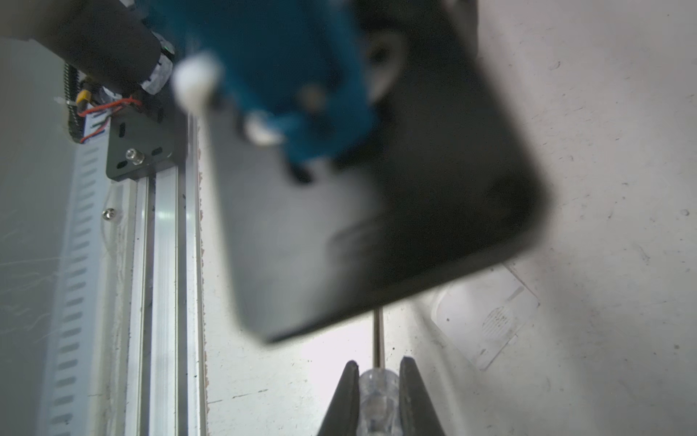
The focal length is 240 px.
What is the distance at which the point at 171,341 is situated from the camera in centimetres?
16.9

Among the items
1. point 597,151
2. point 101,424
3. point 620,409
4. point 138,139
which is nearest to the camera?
point 620,409

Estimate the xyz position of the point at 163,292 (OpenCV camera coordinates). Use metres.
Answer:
(-0.154, 0.044, 0.178)

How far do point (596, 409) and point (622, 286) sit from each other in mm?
59

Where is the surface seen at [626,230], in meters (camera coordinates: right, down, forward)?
(0.138, 0.000, 0.132)

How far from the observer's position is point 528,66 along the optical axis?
0.163 m

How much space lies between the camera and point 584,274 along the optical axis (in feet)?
0.429

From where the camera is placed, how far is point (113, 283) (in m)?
0.187

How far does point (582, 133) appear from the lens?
14.7cm

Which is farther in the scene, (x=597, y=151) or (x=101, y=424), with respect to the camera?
(x=101, y=424)

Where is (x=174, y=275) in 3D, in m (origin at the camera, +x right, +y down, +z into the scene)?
(-0.146, 0.032, 0.180)

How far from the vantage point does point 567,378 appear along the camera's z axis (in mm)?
122

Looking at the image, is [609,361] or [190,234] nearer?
[609,361]

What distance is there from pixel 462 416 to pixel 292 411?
0.097 metres

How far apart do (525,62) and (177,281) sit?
0.937ft

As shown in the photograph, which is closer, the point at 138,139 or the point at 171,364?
the point at 171,364

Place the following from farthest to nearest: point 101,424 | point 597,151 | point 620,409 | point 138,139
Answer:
point 138,139 > point 101,424 > point 597,151 > point 620,409

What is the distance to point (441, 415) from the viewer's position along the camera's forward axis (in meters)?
0.129

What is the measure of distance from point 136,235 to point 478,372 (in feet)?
0.858

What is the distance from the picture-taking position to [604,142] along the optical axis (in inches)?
5.67

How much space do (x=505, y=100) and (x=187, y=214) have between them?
0.802 ft

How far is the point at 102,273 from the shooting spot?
191 millimetres

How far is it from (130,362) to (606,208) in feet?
1.051
